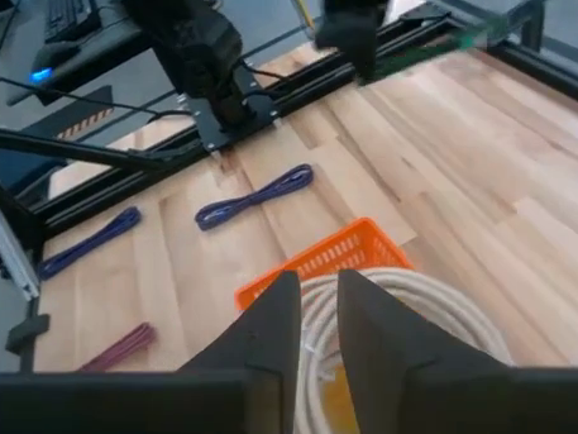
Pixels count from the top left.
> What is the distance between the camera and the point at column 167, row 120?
about 29.6 inches
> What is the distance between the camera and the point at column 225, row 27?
about 20.7 inches
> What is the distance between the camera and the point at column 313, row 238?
about 18.9 inches
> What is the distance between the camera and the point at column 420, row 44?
about 25.9 inches
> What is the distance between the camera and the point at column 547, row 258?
about 15.1 inches
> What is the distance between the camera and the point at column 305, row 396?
about 8.9 inches
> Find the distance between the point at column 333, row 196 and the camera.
about 20.1 inches
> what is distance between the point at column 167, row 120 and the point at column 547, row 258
about 24.8 inches
